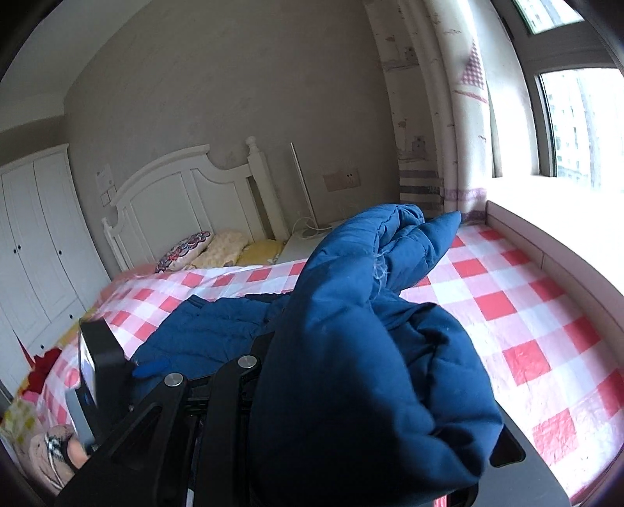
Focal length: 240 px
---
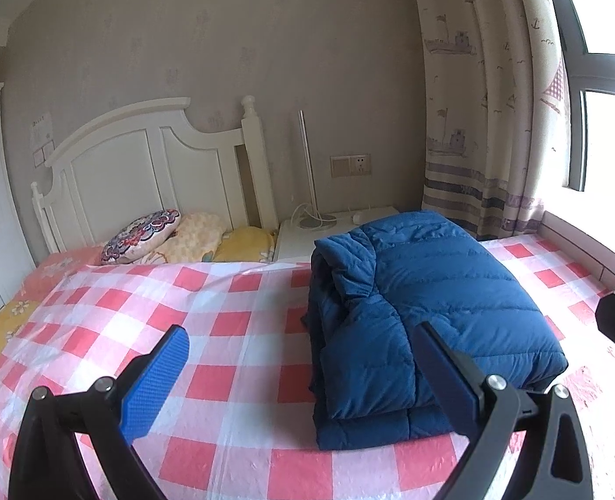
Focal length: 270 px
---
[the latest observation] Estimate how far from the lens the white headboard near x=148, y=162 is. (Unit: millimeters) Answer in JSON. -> {"value_mm": 1048}
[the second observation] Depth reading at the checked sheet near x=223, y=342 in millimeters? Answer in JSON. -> {"value_mm": 360}
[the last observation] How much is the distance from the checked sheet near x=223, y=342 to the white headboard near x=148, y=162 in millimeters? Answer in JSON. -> {"value_mm": 1061}
